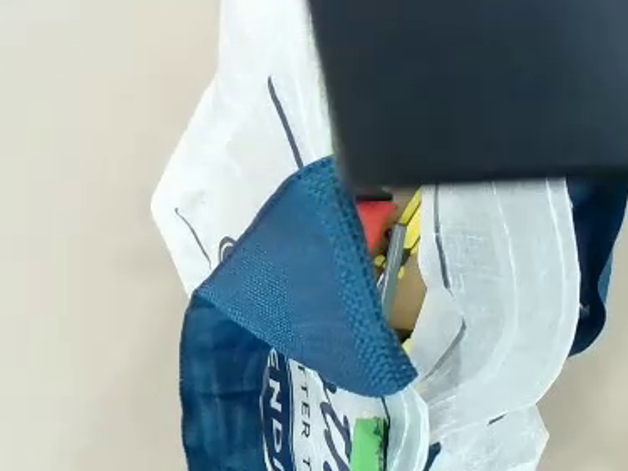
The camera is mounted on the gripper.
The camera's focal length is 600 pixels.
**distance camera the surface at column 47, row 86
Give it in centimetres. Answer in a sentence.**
Measured from the camera, the surface at column 47, row 86 is 36.7 cm away.

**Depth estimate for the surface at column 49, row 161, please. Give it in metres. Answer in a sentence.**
From where the picture was taken, the surface at column 49, row 161 is about 0.367 m away.

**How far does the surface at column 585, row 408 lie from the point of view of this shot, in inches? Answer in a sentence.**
The camera sees the surface at column 585, row 408 at a depth of 15.2 in.

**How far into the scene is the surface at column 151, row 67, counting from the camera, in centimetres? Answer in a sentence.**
The range from the camera to the surface at column 151, row 67 is 37.0 cm.

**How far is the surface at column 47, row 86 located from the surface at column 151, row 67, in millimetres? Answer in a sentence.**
The distance from the surface at column 47, row 86 to the surface at column 151, row 67 is 72 mm.

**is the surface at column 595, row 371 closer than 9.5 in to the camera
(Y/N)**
N

